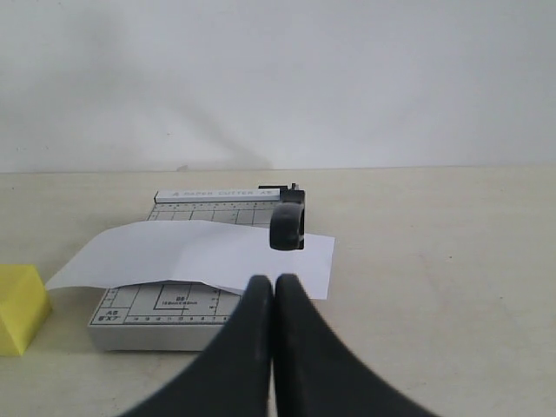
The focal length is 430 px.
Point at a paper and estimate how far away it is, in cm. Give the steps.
Pixel: (219, 255)
Edges: (78, 253), (331, 262)
Size in pixels = √((331 − 78)² + (262 − 253)²) = 253 px
Actual size ≈ 27.9 cm
Distance from the camera = focal length × actual size ÷ size in pixels = 430 × 27.9 ÷ 253 = 47.4 cm
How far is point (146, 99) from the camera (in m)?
0.668
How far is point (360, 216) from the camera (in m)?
0.580
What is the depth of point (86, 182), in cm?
70.9
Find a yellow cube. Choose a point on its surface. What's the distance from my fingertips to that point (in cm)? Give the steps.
Where the fingertips would meet: at (273, 306), depth ≈ 12.1 cm
Yellow cube: at (23, 297), depth ≈ 42.1 cm
Forward = object depth − fingertip depth = 42.1 − 12.1 = 30.0 cm
Right of the fingertips ≈ -24.2 cm
Down from the fingertips ≈ 7.5 cm
Straight-line distance = √(forward² + right² + down²) = √(30.0² + (-24.2)² + 7.5²) = 39.3 cm
